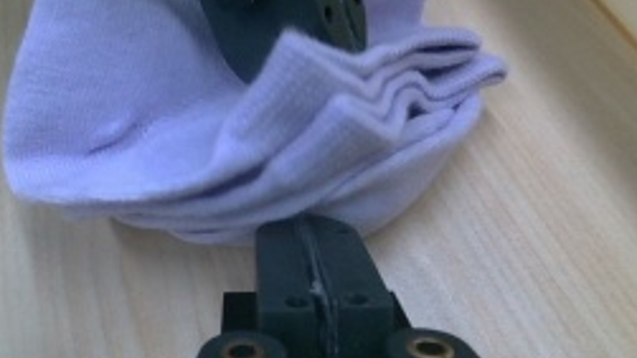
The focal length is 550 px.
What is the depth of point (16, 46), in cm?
15.3
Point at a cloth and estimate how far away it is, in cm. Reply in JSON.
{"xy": [151, 143], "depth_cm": 11.3}
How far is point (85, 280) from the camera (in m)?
0.12
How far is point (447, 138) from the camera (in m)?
0.10
